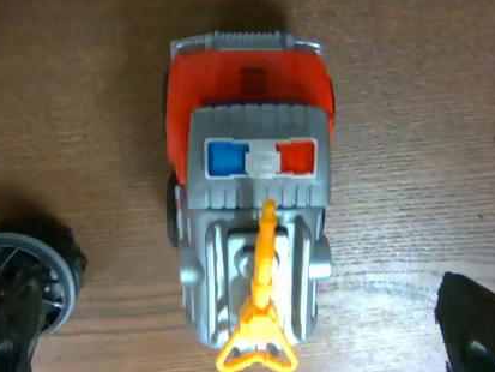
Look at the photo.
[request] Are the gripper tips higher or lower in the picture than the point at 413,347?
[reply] higher
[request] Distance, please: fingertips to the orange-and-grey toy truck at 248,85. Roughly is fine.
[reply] 6 centimeters
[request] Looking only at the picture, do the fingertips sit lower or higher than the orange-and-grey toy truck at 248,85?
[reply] lower
